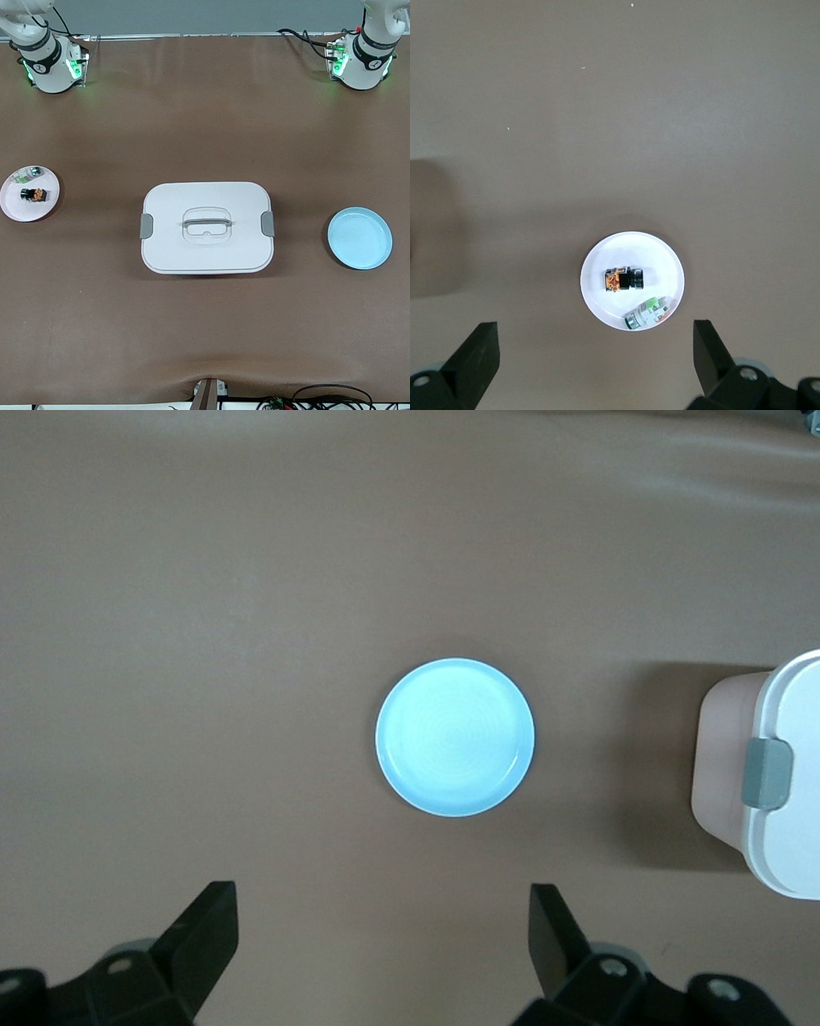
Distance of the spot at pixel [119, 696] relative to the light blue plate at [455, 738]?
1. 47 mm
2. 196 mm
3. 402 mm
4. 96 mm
3.
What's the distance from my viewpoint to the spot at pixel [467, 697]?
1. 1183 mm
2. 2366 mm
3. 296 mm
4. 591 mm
4.
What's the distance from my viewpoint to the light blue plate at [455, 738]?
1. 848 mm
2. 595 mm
2.
